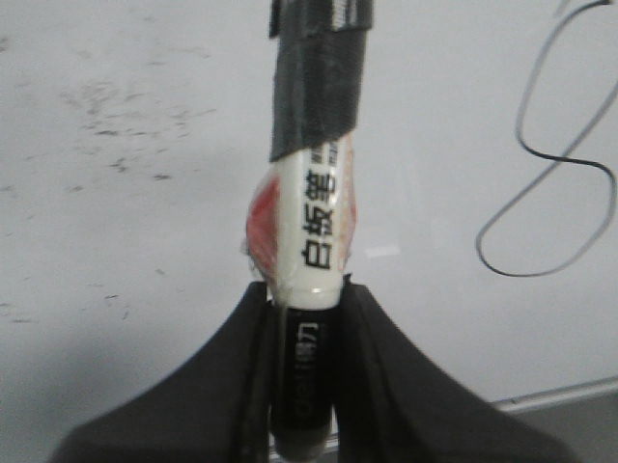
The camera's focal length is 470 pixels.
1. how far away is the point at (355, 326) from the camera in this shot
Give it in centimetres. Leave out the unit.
9.8
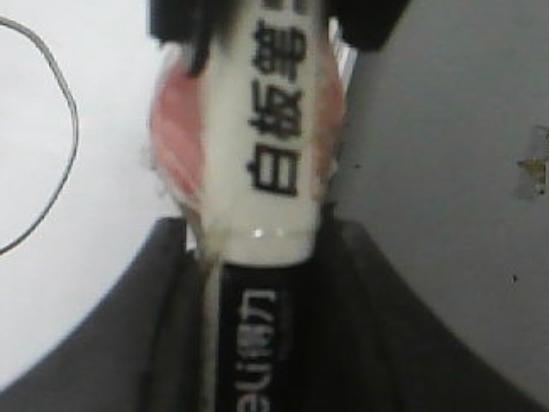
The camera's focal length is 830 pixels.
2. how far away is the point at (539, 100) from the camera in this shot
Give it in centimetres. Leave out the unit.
109.0
